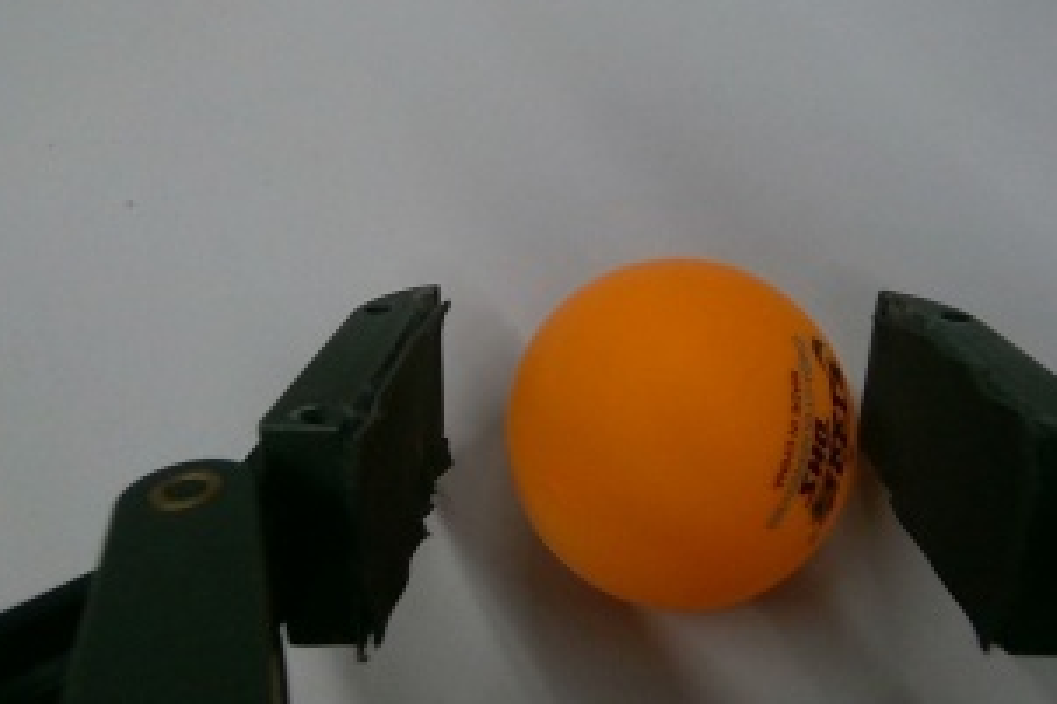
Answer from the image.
**Question:** need width of the ball
**Answer:** 1.5in.

**Question:** What's the depth to the ball?
**Answer:** 2.9in.

